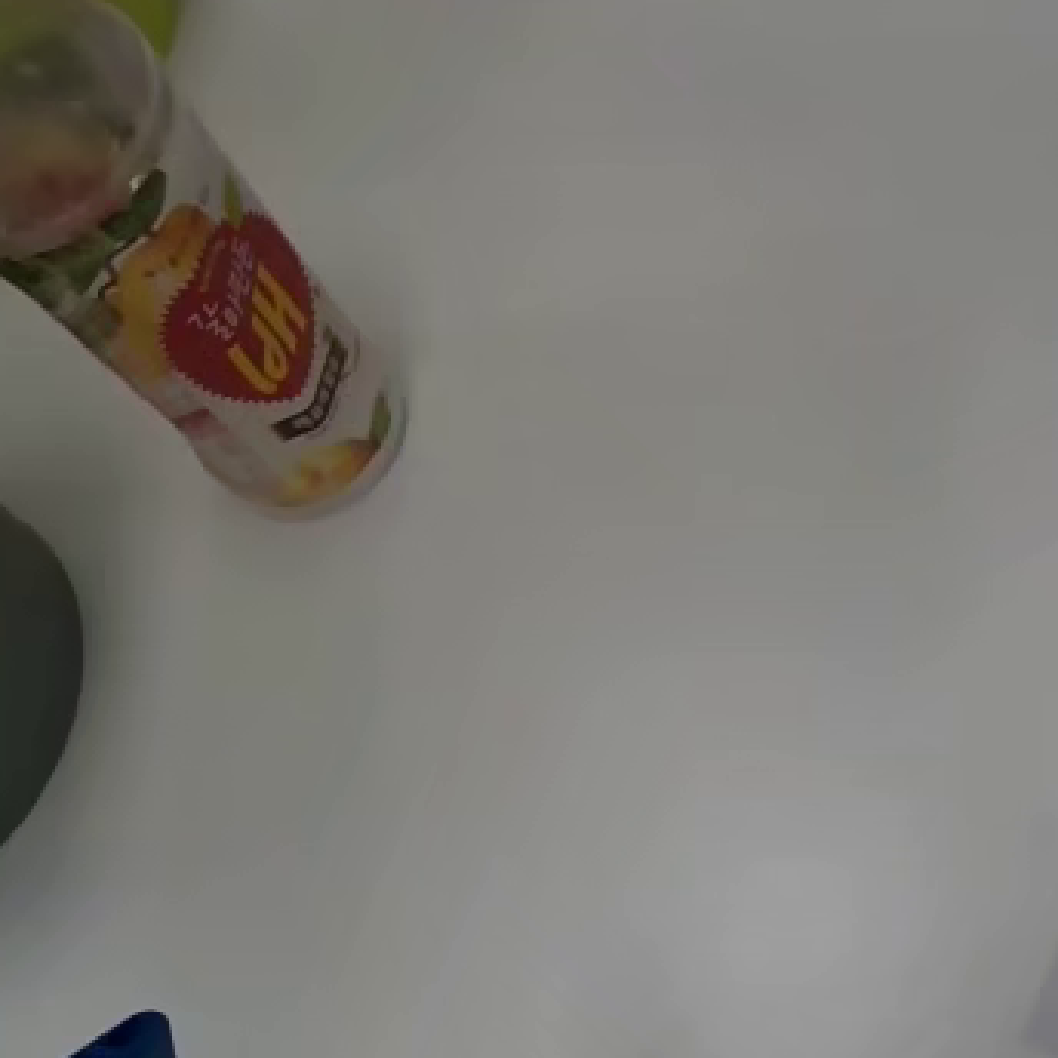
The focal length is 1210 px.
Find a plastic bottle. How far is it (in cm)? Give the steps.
Position in the image: (173, 262)
Edge pixels: (6, 281), (208, 136)
Span in pixels = √((208 − 6)² + (281 − 136)²) = 249 px
Actual span ≈ 6.0 cm
Depth = focal length × actual span / span in pixels = 1210 × 6.0 / 249 = 29.2 cm
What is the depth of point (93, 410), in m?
0.435
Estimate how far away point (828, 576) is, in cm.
35.7
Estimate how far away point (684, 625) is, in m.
0.362
